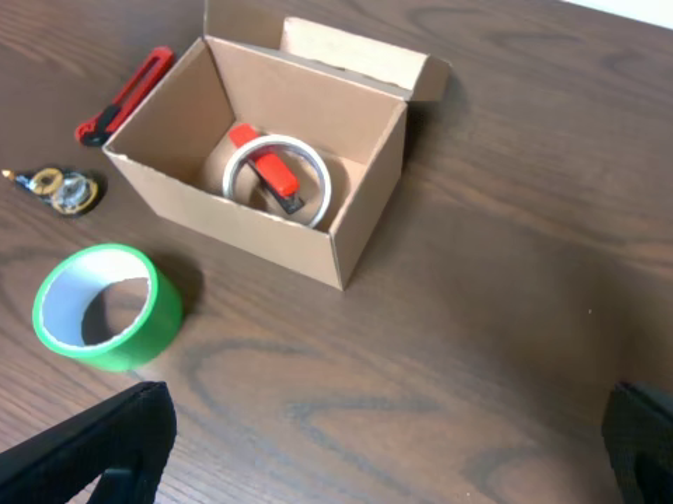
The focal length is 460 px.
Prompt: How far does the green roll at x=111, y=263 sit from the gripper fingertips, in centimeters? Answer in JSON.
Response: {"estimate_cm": 35.4}

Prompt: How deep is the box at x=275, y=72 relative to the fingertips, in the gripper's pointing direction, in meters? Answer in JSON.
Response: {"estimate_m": 0.349}

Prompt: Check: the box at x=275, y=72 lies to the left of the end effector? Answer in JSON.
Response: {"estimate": true}

